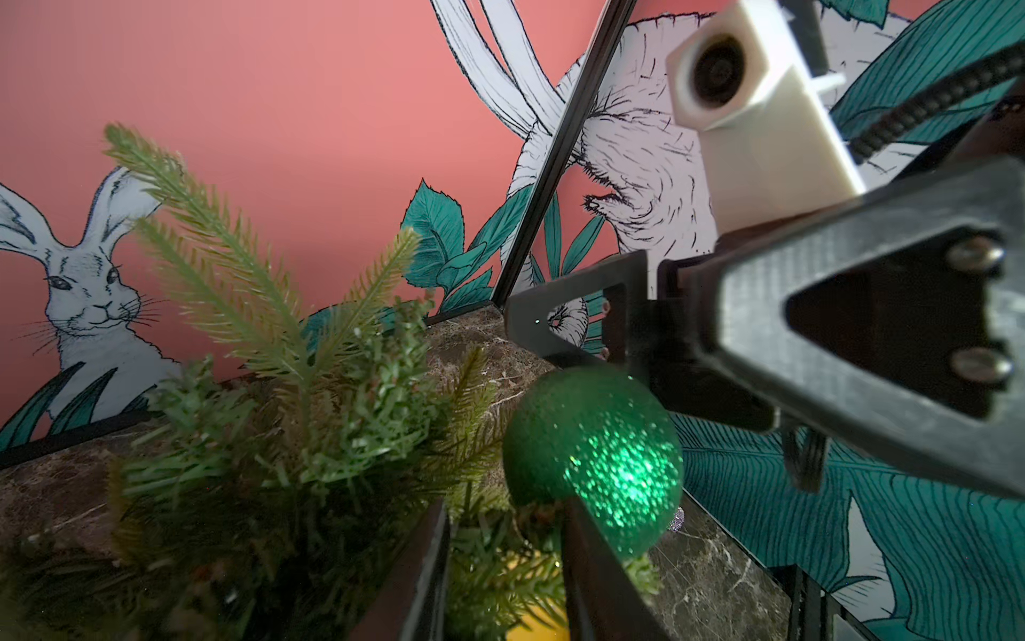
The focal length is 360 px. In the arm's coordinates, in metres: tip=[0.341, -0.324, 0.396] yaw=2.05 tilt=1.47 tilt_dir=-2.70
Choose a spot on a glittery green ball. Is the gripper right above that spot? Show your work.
Glittery green ball: at (592, 442)
Going straight down, the gripper lands at: (504, 514)
Gap right in the image ≈ 0.018 m
Gap up in the image ≈ 0.011 m
Image right, in the arm's axes = (cos(yaw), sin(yaw)) = (cos(2.05), sin(2.05)) = (-0.461, 0.887)
Image up, in the arm's axes = (-sin(yaw), cos(yaw)) = (-0.887, -0.461)
Move = gap right × image right + gap up × image up = 0.018 × (-0.461, 0.887) + 0.011 × (-0.887, -0.461) = (-0.018, 0.011) m
New position = tip + move = (0.341, -0.324) + (-0.018, 0.011) = (0.323, -0.313) m
Length of the move = √((-0.018)² + 0.011²) = 0.021 m
Lined up (within 0.02 m)? 0.021 ≥ 0.02, so no
